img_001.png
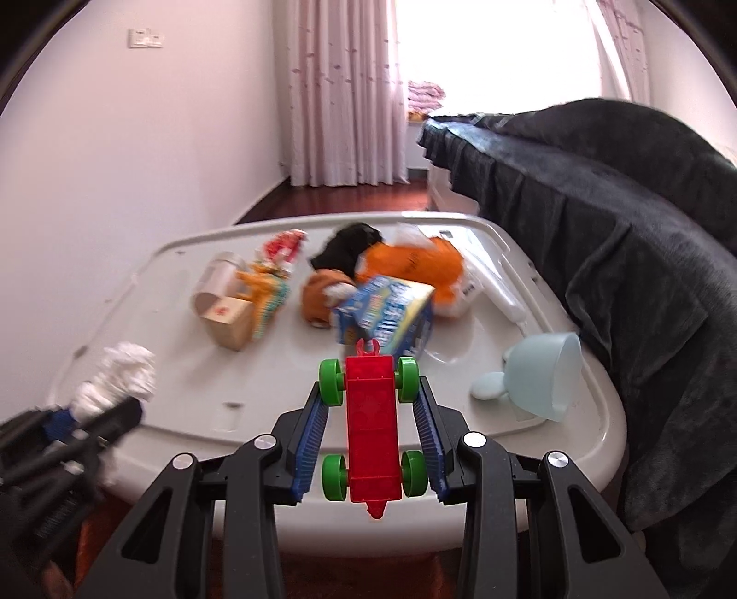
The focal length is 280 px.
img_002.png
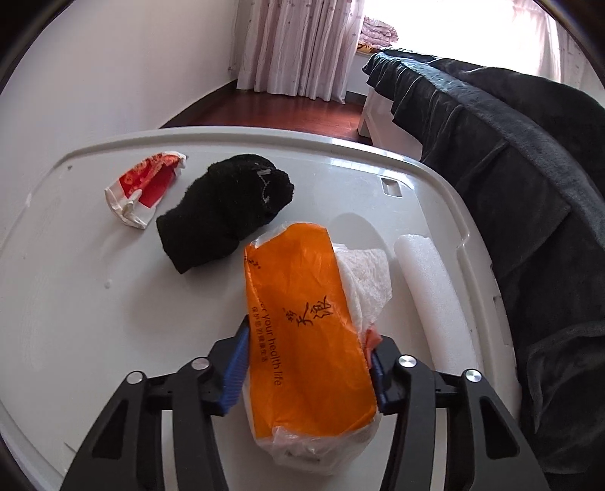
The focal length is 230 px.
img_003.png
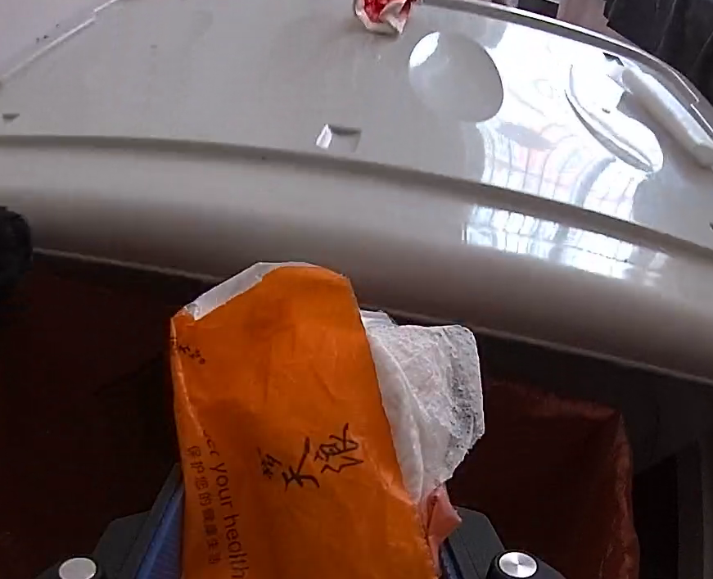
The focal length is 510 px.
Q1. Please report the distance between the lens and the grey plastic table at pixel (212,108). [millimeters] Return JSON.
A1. {"estimate_mm": 267}

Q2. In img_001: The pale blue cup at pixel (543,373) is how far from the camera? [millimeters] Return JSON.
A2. {"estimate_mm": 152}

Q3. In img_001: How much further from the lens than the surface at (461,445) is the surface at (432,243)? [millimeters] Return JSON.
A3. {"estimate_mm": 202}

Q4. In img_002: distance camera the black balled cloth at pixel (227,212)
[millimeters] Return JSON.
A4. {"estimate_mm": 127}

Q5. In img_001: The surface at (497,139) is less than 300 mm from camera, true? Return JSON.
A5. {"estimate": false}

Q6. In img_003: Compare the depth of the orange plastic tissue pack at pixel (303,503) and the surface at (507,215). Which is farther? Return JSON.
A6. {"estimate": "surface at (507,215)"}

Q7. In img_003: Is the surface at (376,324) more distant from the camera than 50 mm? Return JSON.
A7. {"estimate": true}

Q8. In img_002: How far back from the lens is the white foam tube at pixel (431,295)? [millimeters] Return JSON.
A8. {"estimate_mm": 132}

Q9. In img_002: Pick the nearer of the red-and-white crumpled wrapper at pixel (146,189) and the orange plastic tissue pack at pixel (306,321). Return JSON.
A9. {"estimate": "orange plastic tissue pack"}

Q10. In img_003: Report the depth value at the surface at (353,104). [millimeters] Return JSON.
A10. {"estimate_mm": 280}

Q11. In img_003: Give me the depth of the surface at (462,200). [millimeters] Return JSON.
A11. {"estimate_mm": 221}

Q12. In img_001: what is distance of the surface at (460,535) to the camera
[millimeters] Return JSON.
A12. {"estimate_mm": 127}

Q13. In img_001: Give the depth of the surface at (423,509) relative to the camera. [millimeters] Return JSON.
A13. {"estimate_mm": 136}

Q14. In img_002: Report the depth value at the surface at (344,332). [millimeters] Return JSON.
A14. {"estimate_mm": 87}

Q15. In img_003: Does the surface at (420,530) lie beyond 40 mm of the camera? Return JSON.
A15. {"estimate": true}

